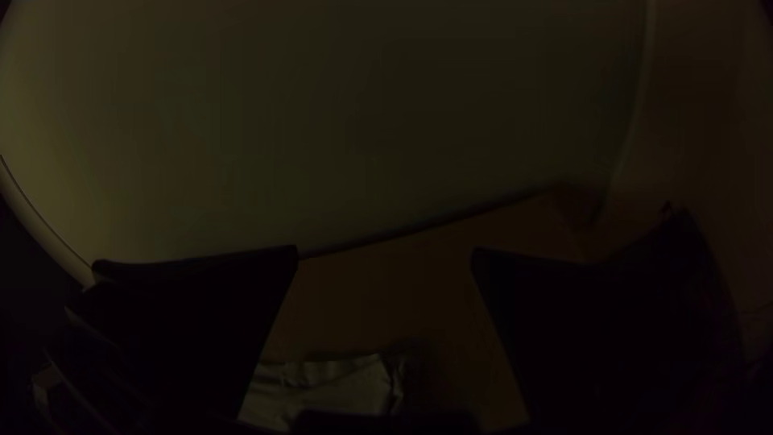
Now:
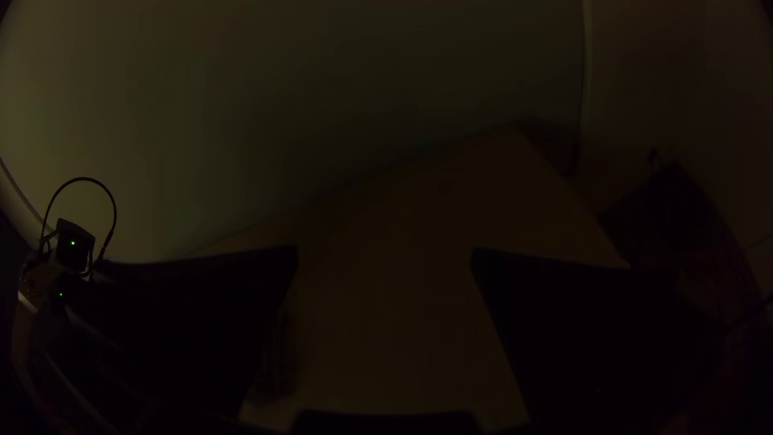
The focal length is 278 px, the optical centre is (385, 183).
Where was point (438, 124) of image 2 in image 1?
[475, 187]
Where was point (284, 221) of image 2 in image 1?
[300, 270]
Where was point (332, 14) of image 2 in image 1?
[379, 62]
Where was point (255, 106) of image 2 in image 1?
[275, 157]
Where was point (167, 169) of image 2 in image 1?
[171, 202]
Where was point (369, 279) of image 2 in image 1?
[391, 355]
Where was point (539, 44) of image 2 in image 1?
[593, 112]
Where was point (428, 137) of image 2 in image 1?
[462, 199]
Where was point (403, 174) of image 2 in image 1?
[432, 240]
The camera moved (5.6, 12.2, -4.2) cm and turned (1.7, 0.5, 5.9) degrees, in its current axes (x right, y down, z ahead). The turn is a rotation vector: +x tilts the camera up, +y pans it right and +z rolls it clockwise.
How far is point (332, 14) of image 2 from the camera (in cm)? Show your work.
Match in image 1: (379, 62)
Lens distortion: too large to triangulate
Estimated depth ≈ 35.4 cm
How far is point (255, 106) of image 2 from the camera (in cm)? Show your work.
Match in image 1: (275, 157)
Lens distortion: too large to triangulate
Estimated depth ≈ 42.5 cm
